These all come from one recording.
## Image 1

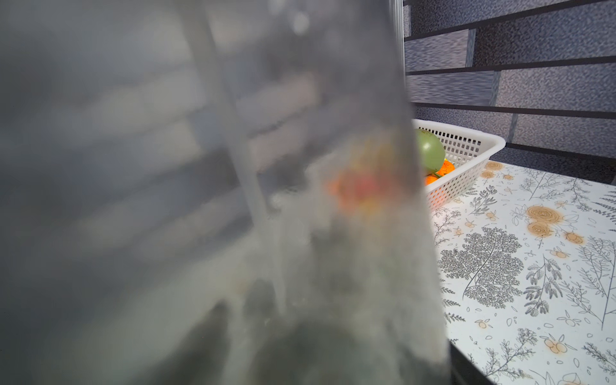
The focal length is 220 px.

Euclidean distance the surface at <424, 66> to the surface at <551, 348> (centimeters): 66.9
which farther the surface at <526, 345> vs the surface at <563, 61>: surface at <563, 61>
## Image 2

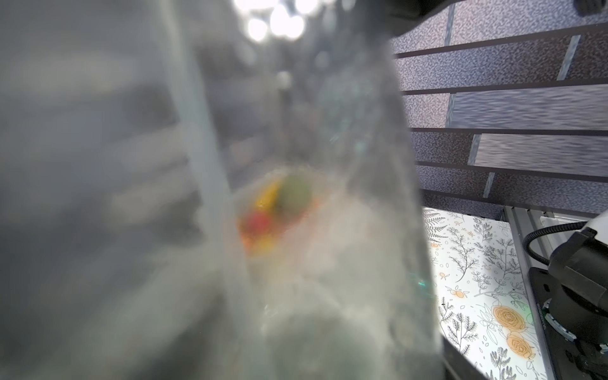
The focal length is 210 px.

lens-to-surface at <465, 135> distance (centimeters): 54.6
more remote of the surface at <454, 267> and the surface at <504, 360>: surface at <454, 267>
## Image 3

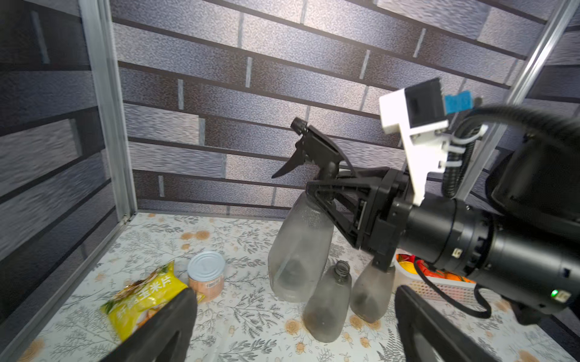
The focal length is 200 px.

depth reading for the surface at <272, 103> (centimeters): 59.3
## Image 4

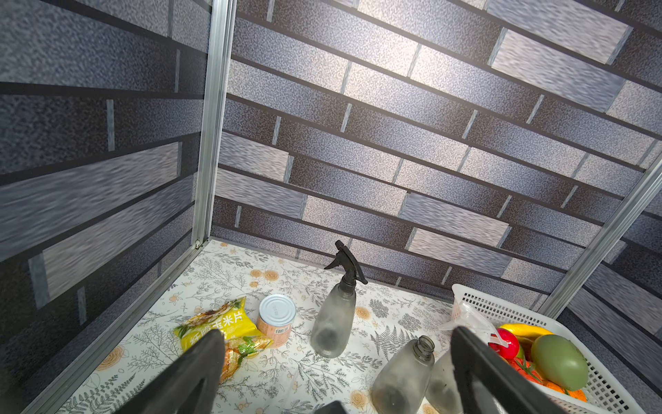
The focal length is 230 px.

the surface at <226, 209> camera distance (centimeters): 70.2
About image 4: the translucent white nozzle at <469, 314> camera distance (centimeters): 41.0
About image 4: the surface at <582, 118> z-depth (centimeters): 62.7
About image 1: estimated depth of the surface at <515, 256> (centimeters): 34.5
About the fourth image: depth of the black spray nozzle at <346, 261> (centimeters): 44.5
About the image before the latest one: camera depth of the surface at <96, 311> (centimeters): 36.9
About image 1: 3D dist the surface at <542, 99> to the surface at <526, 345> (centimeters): 49.6
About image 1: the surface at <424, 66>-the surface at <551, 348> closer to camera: surface at <551, 348>
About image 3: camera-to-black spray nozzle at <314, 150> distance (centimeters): 21.5
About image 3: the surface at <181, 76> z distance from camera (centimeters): 52.5
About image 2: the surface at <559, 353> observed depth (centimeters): 29.2
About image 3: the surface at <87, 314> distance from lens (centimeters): 36.3
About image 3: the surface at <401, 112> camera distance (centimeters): 16.1
